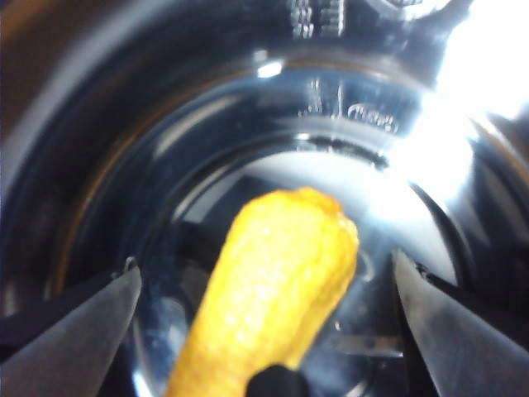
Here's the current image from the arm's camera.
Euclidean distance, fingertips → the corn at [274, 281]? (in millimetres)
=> About 30 mm
